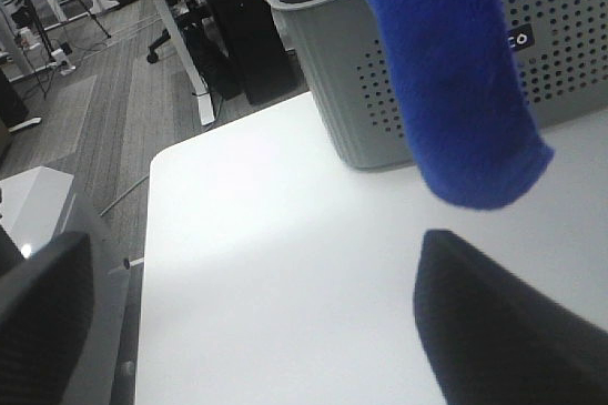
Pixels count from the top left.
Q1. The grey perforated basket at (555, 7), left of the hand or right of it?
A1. right

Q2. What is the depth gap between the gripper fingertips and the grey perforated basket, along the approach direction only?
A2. about 13.5 inches

